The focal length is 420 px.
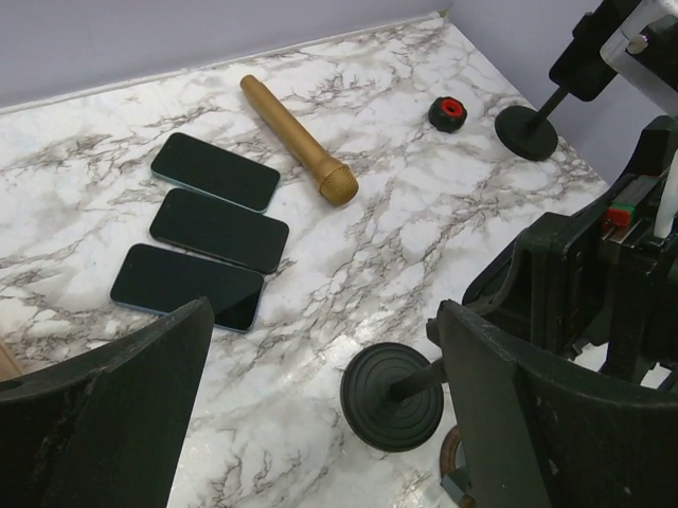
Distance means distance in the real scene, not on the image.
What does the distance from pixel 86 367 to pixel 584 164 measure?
0.805 m

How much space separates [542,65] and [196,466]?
0.824m

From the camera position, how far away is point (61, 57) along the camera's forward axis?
1.600ft

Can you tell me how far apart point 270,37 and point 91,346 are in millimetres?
510

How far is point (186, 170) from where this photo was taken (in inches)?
19.68

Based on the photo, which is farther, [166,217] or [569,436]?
[166,217]

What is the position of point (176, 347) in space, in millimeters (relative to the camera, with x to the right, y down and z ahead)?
(-48, 26, 119)

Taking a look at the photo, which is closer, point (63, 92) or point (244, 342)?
point (244, 342)

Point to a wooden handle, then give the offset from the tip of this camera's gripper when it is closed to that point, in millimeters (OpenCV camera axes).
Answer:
(298, 138), offset (-50, -176, 388)

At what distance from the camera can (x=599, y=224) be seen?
0.143 metres

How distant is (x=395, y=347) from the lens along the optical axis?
0.462 m

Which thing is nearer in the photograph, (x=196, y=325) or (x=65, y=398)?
(x=65, y=398)

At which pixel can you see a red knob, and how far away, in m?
[447, 111], 0.649 m

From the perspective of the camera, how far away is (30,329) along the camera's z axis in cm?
39.0

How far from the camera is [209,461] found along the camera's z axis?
37.7cm

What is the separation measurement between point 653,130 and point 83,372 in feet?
0.761

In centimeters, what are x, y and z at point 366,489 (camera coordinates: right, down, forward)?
(2.3, 22.3, 39.8)

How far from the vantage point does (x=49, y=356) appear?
1.259ft

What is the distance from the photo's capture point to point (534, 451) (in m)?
0.077
